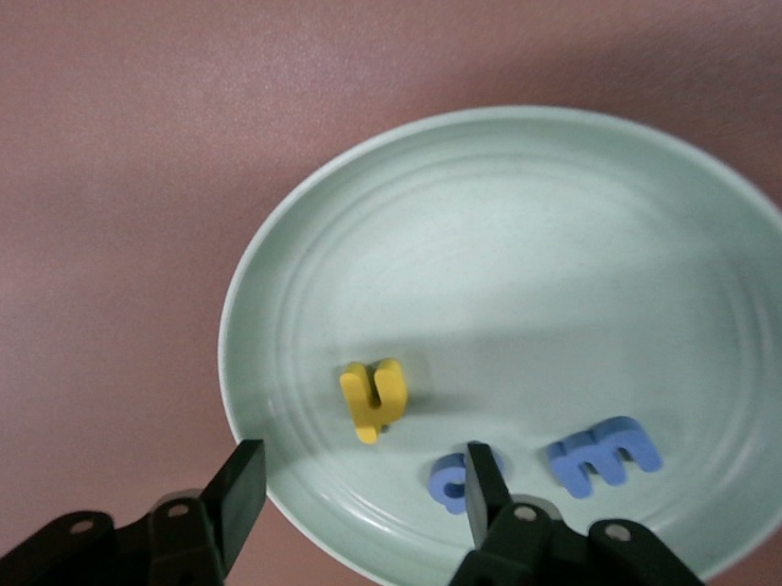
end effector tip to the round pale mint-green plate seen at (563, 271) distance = 9.8 centimetres.
